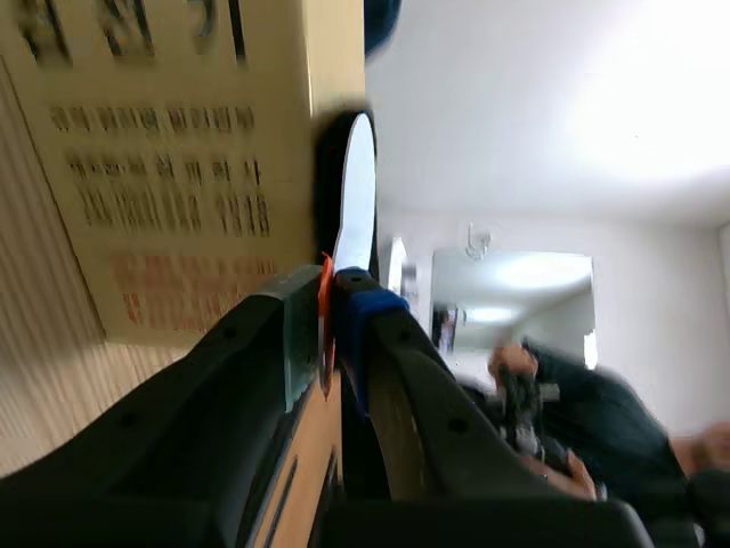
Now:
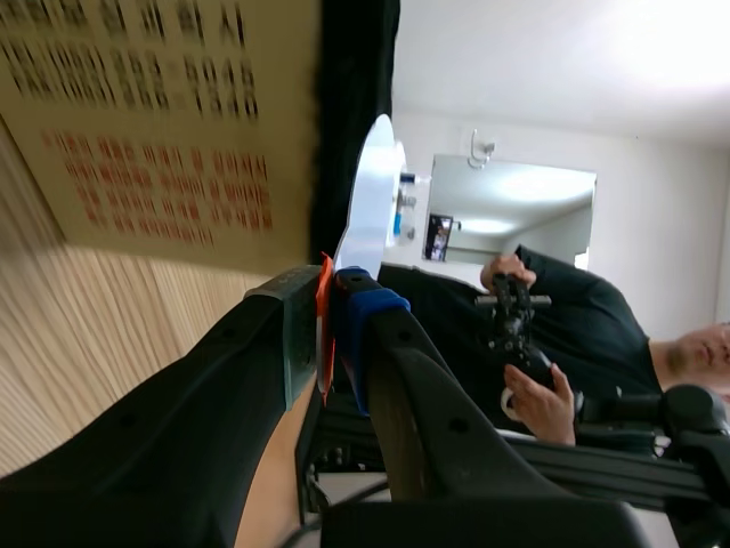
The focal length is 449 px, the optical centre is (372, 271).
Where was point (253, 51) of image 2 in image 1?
[266, 187]
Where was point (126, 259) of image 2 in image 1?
[152, 352]
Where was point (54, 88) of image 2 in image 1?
[115, 220]
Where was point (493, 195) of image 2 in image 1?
[494, 284]
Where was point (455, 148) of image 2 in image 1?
[453, 242]
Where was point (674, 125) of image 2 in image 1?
[658, 208]
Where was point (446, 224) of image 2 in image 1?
[451, 313]
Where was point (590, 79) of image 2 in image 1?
[572, 172]
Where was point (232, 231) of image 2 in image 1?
hidden
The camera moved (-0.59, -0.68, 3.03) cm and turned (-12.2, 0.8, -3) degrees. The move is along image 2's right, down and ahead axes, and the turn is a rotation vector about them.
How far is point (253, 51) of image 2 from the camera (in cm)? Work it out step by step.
In image 1: (266, 187)
Lens distortion: small
Without the rotation = (266, 187) rotated by (12.2, -0.8, 3) degrees = (259, 76)
Shift in y = 76 - 51 = 25 px
Pixels from centre = 76 - 271 = -195 px
Depth = (focal length * move down - pixels from centre * move ahead) / shift = (449 * (-0.68) - (-195) * 3.03) / 25 = (-305.32 - (-590.85)) / 25 = 285.53 / 25 = 11.4 cm
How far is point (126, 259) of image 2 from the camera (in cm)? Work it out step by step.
In image 1: (152, 352)
Lens distortion: small
Without the rotation = (152, 352) rotated by (12.2, -0.8, 3) degrees = (146, 244)
Shift in x = 146 - 126 = 20 px
Pixels from centre = 146 - 372 = -226 px
Depth = (focal length * move right - pixels from centre * move ahead) / shift = (449 * (-0.59) - (-226) * 3.03) / 20 = (-264.91 - (-684.78)) / 20 = 419.87 / 20 = 21.0 cm
